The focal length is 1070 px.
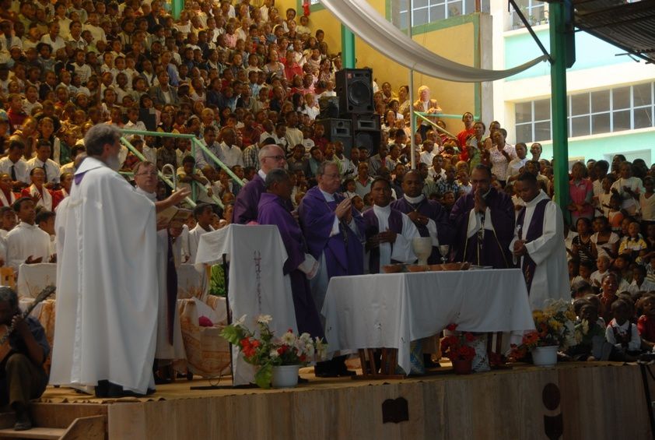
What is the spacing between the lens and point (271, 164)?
7.92m

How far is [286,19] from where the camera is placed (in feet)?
70.6

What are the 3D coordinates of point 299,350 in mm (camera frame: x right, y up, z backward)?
(-177, -836, -6867)

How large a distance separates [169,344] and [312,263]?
3.88ft

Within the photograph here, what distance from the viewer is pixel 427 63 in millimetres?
11539

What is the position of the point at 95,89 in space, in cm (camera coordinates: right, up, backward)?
(-320, 180, -1479)

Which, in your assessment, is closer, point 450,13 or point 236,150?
point 236,150

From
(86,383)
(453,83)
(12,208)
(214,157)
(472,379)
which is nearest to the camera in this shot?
(86,383)

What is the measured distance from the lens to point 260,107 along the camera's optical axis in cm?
1738

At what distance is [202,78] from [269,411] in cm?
1110

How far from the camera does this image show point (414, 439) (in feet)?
23.3

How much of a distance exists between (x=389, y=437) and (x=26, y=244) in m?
4.43

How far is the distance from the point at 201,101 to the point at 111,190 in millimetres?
10094

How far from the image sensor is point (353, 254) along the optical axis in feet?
27.6

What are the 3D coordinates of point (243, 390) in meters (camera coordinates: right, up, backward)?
(-0.53, -1.07, -6.75)

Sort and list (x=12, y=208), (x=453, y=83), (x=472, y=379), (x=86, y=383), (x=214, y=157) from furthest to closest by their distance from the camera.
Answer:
1. (x=453, y=83)
2. (x=214, y=157)
3. (x=12, y=208)
4. (x=472, y=379)
5. (x=86, y=383)

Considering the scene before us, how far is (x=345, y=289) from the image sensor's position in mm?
7715

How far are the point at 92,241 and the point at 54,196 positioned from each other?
5790mm

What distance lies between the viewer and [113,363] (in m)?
6.18

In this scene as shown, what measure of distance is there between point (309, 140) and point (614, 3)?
218 inches

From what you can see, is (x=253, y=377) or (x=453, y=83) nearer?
(x=253, y=377)

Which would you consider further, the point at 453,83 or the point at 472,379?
the point at 453,83

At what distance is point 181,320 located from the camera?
26.7ft
